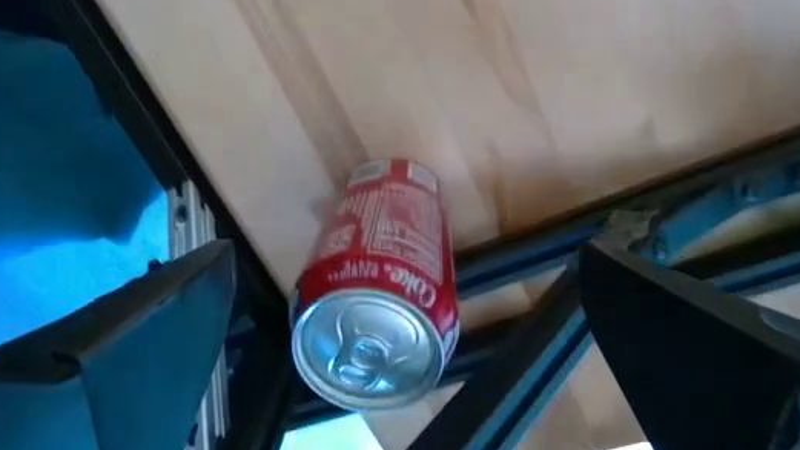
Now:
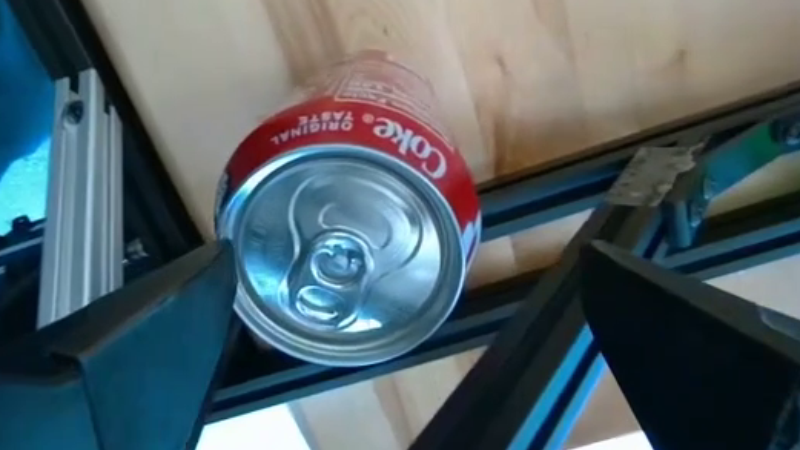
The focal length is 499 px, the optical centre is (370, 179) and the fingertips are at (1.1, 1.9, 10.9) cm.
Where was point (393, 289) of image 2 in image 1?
[401, 368]
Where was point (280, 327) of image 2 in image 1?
[330, 388]
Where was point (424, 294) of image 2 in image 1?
[421, 370]
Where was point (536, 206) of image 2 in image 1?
[532, 259]
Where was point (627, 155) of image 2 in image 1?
[603, 217]
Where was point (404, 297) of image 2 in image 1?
[408, 372]
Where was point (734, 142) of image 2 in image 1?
[694, 203]
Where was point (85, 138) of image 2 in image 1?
[189, 231]
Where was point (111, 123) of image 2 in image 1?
[206, 216]
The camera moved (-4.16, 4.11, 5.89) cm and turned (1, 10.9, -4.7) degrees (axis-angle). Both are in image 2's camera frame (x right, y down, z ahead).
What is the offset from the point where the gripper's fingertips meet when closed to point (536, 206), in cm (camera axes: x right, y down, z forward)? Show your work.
Same point in image 1: (532, 259)
Lens distortion: small
Without the rotation = (532, 259) rotated by (-1, -10.9, 4.7) degrees = (425, 273)
Shift in x = 425 - 536 = -111 px
Pixels from centre = 425 - 370 = 55 px
Depth = (focal length · move right - pixels from centre · move ahead) / shift = (499 · (-4.16) - 55 · 5.89) / (-111) = (-2075.84 - 323.95) / (-111) = -2399.79 / (-111) = 21.6 cm
Right of the camera = (x - centre x) · depth / focal length = (536 - 370) · 21.6 / 499 = 7.2 cm
Down from the camera = (y - centre y) · depth / focal length = (206 - 179) · 21.6 / 499 = 1.2 cm
Offset = (right, down, depth) - fingertips = (7.2, 1.2, 21.6) - (1.1, 1.9, 10.9) = (6.1, -0.7, 10.7) cm
Would closing now pinch that exact spot? no
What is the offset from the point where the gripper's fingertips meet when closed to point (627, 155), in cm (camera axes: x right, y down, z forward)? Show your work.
Same point in image 1: (603, 217)
Lens distortion: small
Without the rotation = (603, 217) rotated by (-1, -10.9, 4.7) degrees = (492, 237)
Shift in x = 492 - 627 = -135 px
Pixels from centre = 492 - 370 = 122 px
Depth = (focal length · move right - pixels from centre · move ahead) / shift = (499 · (-4.16) - 122 · 5.89) / (-135) = (-2075.84 - 718.58) / (-135) = -2794.42 / (-135) = 20.7 cm
Right of the camera = (x - centre x) · depth / focal length = (627 - 370) · 20.7 / 499 = 10.7 cm
Down from the camera = (y - centre y) · depth / focal length = (155 - 179) · 20.7 / 499 = -1.0 cm
Offset = (right, down, depth) - fingertips = (10.7, -1.0, 20.7) - (1.1, 1.9, 10.9) = (9.6, -2.9, 9.8) cm
Would closing now pinch that exact spot? no
